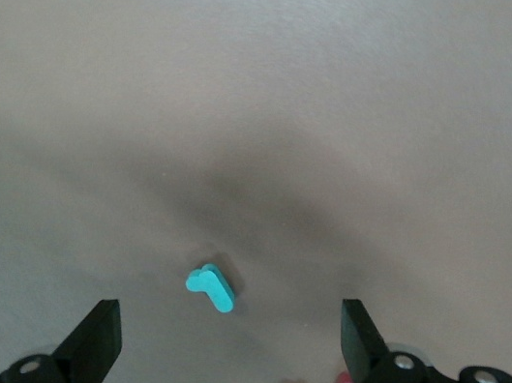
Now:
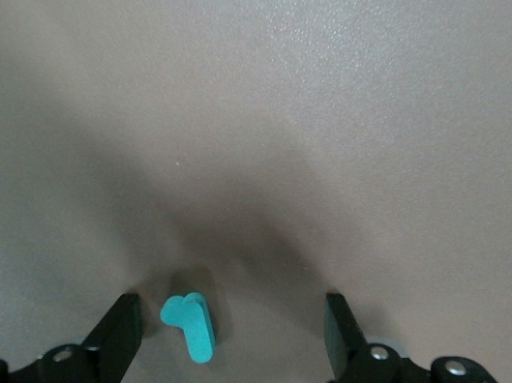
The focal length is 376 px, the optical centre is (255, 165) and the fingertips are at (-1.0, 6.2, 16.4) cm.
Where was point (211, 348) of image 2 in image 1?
[231, 301]
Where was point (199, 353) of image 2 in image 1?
[223, 305]
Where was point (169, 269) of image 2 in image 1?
[184, 250]
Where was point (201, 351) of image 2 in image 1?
[224, 304]
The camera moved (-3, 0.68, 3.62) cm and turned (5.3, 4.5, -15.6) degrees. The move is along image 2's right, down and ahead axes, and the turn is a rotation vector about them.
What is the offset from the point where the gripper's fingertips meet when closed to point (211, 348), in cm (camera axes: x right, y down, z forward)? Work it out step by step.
In image 1: (231, 301)
Lens distortion: small
With the camera's turn undone = (231, 301) rotated by (-5.3, -4.5, 15.6) degrees = (157, 327)
Parallax in x = 157 − 211 = -54 px
Pixels from centre = 157 − 255 = -98 px
Depth = (focal length × move right − pixels from centre × move ahead) / parallax = (376 × (-3) − (-98) × 3.62) / (-54) = (-1128 − (-354.76)) / (-54) = -773.24 / (-54) = 14.3 cm
Right of the camera = (x − centre x) × depth / focal length = (211 − 255) × 14.3 / 376 = -1.7 cm
Down from the camera = (y − centre y) × depth / focal length = (348 − 165) × 14.3 / 376 = 7.0 cm
Offset = (right, down, depth) − fingertips = (-1.7, 7.0, 14.3) − (-1.0, 6.2, 16.4) = (-0.7, 0.8, -2.1) cm
If I closed now, would that point be between the fingertips? yes
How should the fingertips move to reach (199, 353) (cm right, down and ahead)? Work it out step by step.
In image 1: (223, 305)
Lens distortion: small
With the camera's turn undone = (223, 305) rotated by (-5.3, -4.5, 15.6) degrees = (148, 329)
Parallax in x = 148 − 199 = -51 px
Pixels from centre = 148 − 255 = -107 px
Depth = (focal length × move right − pixels from centre × move ahead) / parallax = (376 × (-3) − (-107) × 3.62) / (-51) = (-1128 − (-387.34)) / (-51) = -740.66 / (-51) = 14.5 cm
Right of the camera = (x − centre x) × depth / focal length = (199 − 255) × 14.5 / 376 = -2.2 cm
Down from the camera = (y − centre y) × depth / focal length = (353 − 165) × 14.5 / 376 = 7.2 cm
Offset = (right, down, depth) − fingertips = (-2.2, 7.2, 14.5) − (-1.0, 6.2, 16.4) = (-1.2, 1.0, -1.9) cm
If I closed now, would that point be between the fingertips? yes
